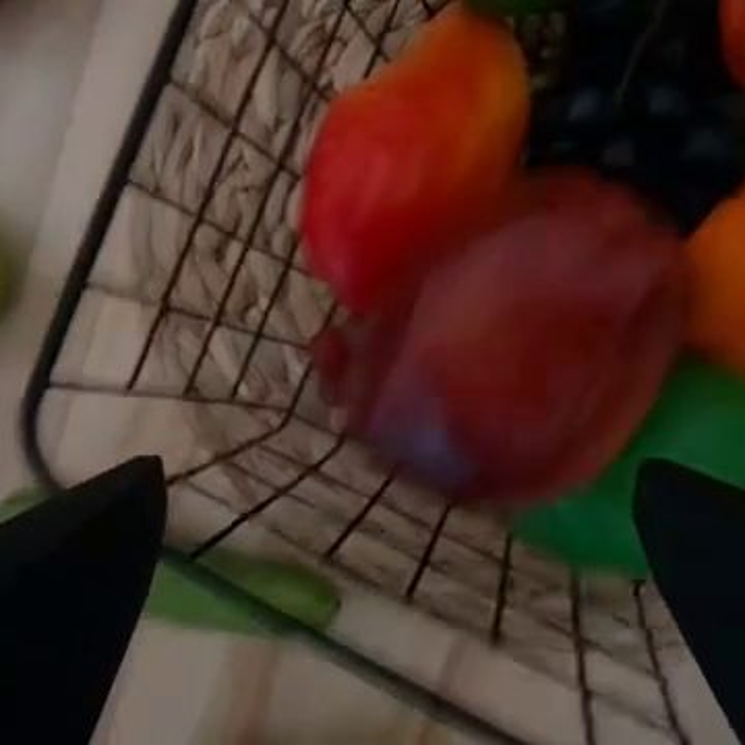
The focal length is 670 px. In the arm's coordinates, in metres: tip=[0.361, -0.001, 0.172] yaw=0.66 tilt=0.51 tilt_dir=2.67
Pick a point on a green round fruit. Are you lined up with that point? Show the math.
Green round fruit: at (712, 431)
Where the gripper would land: (448, 479)
Error right in the image ≈ 0.074 m
Error up in the image ≈ 0.012 m
Image right, in the arm's axes = (cos(yaw), sin(yaw)) = (cos(0.66), sin(0.66)) = (0.790, 0.613)
Image up, in the arm's axes = (-sin(yaw), cos(yaw)) = (-0.613, 0.790)
Move = error right * image right + error up * image up = 0.074 * (0.790, 0.613) + 0.012 * (-0.613, 0.790) = (0.051, 0.055) m
Target = tip + move = (0.361, -0.001) + (0.051, 0.055) = (0.412, 0.054) m
Distance to move = sqrt(0.051^2 + 0.055^2) = 0.075 m
Lined up (within 0.02 m)? 0.075 >= 0.02, so no
